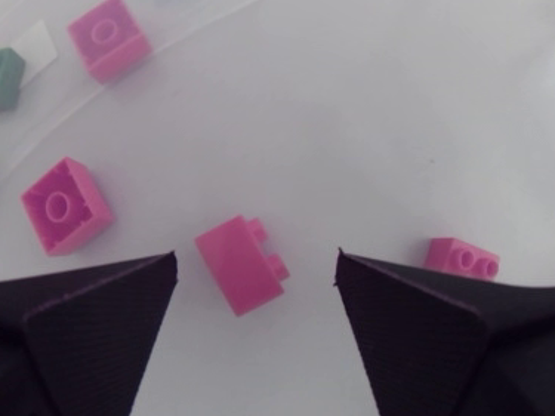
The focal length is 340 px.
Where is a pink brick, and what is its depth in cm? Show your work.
Pixel: (247, 273)
Edge pixels: (222, 223), (265, 301)
Size in the image = sqrt((265 - 222)^2 + (301 - 223)^2) = 89 px
Actual size: about 3.1 cm
Depth = focal length * actual size / size in the image = 340 * 3.1 / 89 = 11.8 cm
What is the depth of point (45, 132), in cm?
15.4
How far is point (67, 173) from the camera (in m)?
0.13
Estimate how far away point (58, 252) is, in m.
0.13
